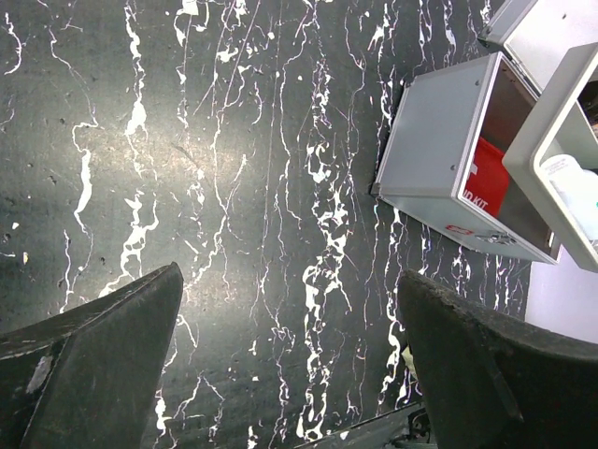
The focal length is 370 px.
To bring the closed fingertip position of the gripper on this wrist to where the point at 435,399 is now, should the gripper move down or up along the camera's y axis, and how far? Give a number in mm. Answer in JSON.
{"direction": "down", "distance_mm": 32}

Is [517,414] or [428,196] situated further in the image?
[428,196]

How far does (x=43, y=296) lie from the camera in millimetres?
272

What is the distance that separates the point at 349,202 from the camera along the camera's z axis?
0.429 m

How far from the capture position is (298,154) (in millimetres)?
383

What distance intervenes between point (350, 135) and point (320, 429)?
353 mm

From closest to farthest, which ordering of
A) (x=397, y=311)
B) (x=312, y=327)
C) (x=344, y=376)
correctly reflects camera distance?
(x=312, y=327)
(x=344, y=376)
(x=397, y=311)

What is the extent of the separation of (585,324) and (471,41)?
54.8cm

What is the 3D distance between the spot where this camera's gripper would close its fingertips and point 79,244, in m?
0.211

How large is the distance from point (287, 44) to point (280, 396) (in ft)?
1.217

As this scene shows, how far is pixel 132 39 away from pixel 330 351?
37.4 centimetres

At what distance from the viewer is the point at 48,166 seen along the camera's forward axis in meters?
0.266

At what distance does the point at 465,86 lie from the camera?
0.380 m

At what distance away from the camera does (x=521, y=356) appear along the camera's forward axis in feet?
0.221

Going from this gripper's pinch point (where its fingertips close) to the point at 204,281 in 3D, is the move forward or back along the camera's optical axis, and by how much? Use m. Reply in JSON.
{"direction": "forward", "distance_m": 0.192}

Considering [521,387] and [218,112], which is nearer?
[521,387]

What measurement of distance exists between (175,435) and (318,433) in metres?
0.181

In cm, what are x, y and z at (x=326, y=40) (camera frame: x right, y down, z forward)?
(3.7, -19.9, 38.9)

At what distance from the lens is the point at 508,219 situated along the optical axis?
0.506 m

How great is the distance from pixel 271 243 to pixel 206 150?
0.372ft

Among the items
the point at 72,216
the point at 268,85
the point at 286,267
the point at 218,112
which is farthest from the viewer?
the point at 286,267

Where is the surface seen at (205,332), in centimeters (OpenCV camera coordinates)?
(-8.3, 10.0, 34.6)

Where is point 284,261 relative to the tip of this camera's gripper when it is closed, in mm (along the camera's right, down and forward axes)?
(-6, 17, 239)

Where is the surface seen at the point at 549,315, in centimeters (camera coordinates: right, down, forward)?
(50.8, 17.5, 71.3)

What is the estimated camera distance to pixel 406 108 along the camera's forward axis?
441mm

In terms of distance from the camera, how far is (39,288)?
271mm

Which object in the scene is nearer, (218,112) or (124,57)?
(124,57)
